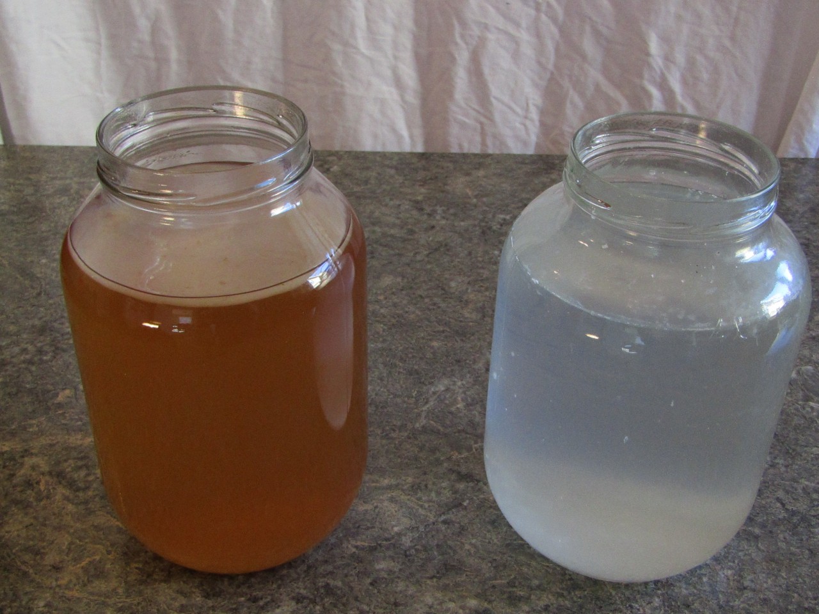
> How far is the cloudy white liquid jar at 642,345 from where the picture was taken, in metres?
It's about 0.655 metres away.
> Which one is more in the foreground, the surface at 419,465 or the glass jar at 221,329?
That would be the glass jar at 221,329.
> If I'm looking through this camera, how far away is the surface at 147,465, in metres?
Somewhere near 0.677 metres.
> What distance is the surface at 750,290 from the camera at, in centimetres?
Close to 65.5 centimetres.
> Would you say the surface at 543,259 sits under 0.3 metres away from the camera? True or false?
false
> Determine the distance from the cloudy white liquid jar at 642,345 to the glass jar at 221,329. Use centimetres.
That's roughly 20.8 centimetres.
